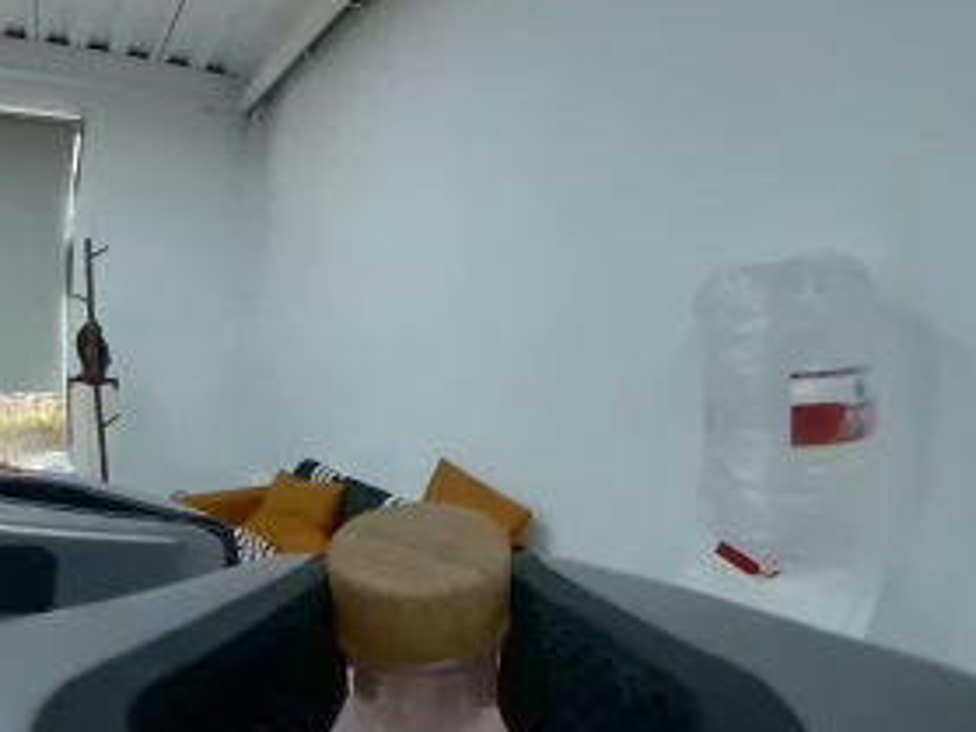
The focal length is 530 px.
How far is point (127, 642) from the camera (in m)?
0.05
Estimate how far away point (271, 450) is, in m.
2.84
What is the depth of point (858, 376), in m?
0.61
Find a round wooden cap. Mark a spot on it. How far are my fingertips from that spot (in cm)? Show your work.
Where the fingertips would meet: at (405, 555), depth ≈ 10.7 cm
Round wooden cap: at (425, 583), depth ≈ 7.1 cm
Ahead = object depth - fingertip depth = 7.1 - 10.7 = -3.6 cm
Right of the fingertips ≈ 0.5 cm
Down from the fingertips ≈ -1.3 cm
Total distance = √(ahead² + right² + down²) = √((-3.6)² + 0.5² + (-1.3)²) = 3.9 cm
